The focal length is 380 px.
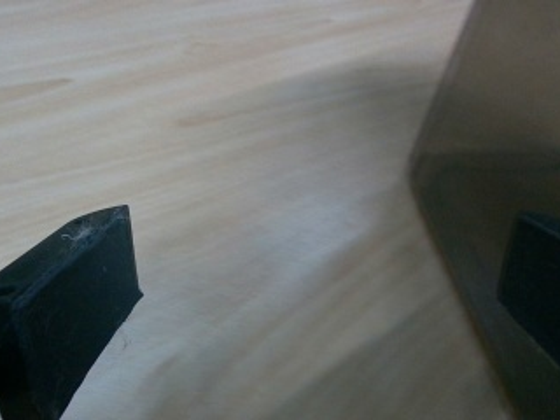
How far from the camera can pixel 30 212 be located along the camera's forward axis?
14.5cm

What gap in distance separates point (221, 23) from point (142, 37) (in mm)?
52

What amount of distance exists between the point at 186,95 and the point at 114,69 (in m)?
0.043

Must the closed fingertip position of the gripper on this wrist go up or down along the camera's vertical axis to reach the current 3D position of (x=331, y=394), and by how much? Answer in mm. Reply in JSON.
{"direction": "down", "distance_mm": 51}

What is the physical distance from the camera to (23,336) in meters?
0.057

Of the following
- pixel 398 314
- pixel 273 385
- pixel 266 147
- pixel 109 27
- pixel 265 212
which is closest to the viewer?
pixel 273 385

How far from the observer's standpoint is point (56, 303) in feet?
0.208

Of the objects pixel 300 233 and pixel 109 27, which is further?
pixel 109 27

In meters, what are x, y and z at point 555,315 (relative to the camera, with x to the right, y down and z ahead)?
(0.055, 0.021, 0.075)

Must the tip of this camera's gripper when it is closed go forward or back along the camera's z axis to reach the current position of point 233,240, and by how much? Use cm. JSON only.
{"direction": "forward", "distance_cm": 3.6}

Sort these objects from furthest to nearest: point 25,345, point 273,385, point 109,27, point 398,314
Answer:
point 109,27 → point 398,314 → point 273,385 → point 25,345

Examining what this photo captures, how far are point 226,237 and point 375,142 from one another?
9.5 cm

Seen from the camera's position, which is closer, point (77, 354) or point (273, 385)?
point (77, 354)

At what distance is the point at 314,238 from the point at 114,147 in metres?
0.098

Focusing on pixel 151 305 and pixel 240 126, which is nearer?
pixel 151 305

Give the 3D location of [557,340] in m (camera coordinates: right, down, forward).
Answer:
(0.055, 0.026, 0.075)

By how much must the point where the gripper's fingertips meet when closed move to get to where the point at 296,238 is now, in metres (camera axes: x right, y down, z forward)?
(-0.003, 0.004, 0.040)

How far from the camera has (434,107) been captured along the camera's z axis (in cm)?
22.1

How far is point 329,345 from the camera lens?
0.129m

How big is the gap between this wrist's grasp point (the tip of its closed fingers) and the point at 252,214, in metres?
0.050

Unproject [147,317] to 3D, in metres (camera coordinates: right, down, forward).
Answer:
(-0.044, 0.036, 0.127)

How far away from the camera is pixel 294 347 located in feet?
0.418

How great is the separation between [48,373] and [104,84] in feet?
0.555

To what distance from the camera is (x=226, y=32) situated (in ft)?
0.793

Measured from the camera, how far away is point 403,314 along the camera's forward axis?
0.458 feet

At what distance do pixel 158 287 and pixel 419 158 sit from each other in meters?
0.139

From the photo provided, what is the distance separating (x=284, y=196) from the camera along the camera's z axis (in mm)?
166
